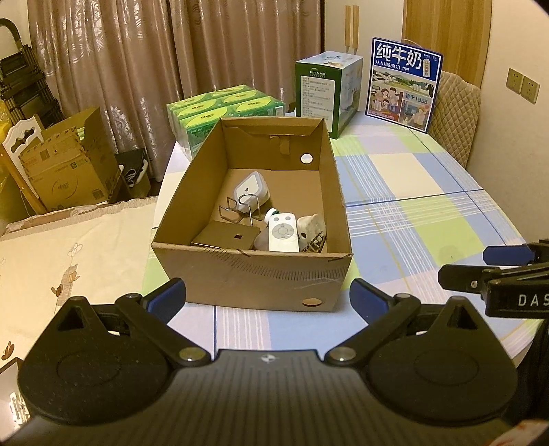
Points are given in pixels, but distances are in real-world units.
> Determine the distance from point (82, 76) to point (181, 134).
~130.3 centimeters.
> Which of point (370, 310) or point (82, 76) is the shorter distance from the camera?
Point (370, 310).
> How long would a straight line from point (348, 49) to point (416, 244) be?
~104.8 centimeters.
> Point (270, 85) — depth?
~144.8 centimeters.
